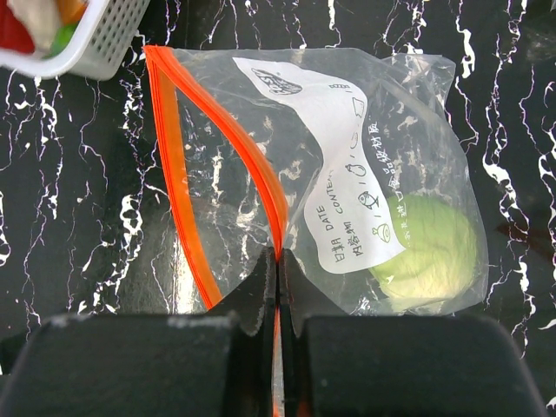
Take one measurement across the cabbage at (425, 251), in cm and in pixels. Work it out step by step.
Real size ≈ 10.9 cm
Edge pixels: (417, 306), (433, 198)
Size in pixels = √((433 − 417)² + (306 − 198)²) = 109 px
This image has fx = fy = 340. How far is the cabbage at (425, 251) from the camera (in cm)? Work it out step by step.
Depth = focal length × real size ÷ size in pixels = 340 × 10.9 ÷ 109 = 34.0 cm
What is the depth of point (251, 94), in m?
0.358
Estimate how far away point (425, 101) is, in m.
0.354
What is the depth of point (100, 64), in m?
0.334
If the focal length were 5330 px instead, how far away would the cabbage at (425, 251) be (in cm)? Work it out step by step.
Depth = focal length × real size ÷ size in pixels = 5330 × 10.9 ÷ 109 = 533.0 cm
